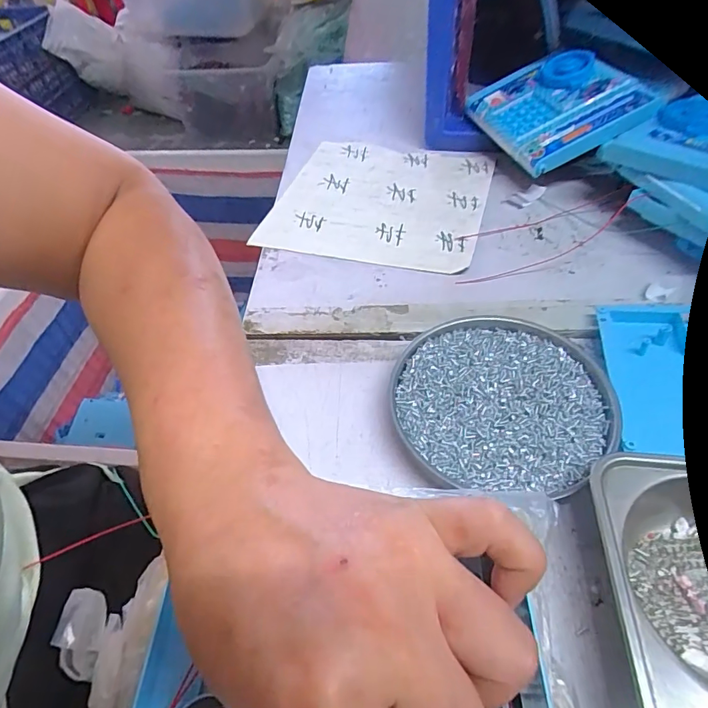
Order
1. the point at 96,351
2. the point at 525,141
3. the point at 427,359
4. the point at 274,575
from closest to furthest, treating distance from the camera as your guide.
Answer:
the point at 274,575, the point at 427,359, the point at 525,141, the point at 96,351

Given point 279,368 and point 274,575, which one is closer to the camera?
point 274,575

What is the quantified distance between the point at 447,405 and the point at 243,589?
198 mm

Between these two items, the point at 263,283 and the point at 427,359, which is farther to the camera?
the point at 263,283

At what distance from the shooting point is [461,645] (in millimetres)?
136

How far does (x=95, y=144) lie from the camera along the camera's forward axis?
0.875 feet

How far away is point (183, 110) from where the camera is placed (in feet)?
6.55

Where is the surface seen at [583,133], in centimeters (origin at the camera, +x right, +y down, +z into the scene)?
(21.3, -20.5, 43.5)

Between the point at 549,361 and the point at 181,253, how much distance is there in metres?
0.24

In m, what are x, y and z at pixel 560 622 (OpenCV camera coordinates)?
(0.103, 0.133, 0.232)

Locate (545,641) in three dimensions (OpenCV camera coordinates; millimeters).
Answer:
(82, 123, 201)

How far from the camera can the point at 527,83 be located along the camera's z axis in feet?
1.66

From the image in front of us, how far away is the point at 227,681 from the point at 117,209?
239 millimetres

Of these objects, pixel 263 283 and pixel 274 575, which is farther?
pixel 263 283

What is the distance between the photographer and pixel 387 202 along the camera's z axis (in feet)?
1.58

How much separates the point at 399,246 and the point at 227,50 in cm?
194.4

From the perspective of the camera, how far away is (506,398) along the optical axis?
0.31m

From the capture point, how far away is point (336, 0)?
69.87 inches

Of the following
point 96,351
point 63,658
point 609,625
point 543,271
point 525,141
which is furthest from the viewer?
point 96,351

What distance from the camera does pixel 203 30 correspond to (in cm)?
185.4

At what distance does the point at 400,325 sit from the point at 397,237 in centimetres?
11.7

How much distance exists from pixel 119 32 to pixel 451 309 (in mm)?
2622

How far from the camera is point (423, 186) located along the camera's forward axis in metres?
0.50
